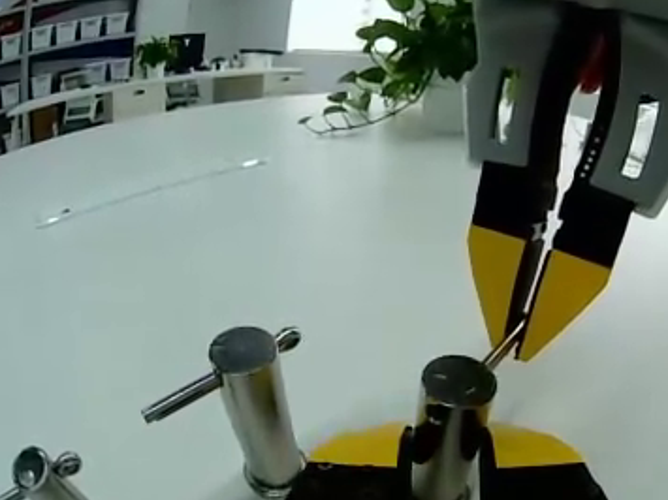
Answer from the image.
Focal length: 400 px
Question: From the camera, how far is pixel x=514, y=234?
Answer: about 12 centimeters

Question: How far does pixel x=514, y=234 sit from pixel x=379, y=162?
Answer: about 40 centimeters

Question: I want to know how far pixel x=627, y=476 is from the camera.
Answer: about 11 centimeters

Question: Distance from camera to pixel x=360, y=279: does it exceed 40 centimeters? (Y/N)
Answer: N

